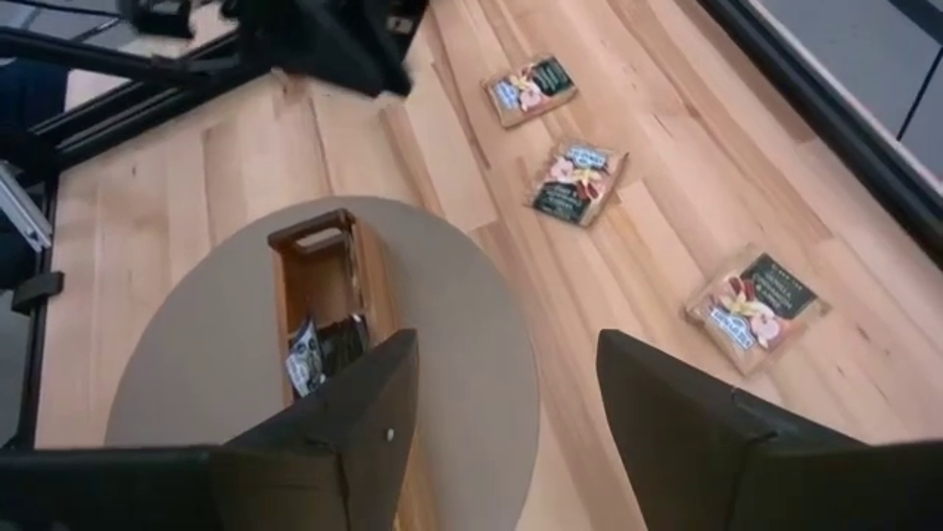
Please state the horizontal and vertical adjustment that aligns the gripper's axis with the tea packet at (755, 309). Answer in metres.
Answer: 0.185 m right and 0.084 m down
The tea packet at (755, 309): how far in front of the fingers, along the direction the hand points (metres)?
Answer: 0.199 m
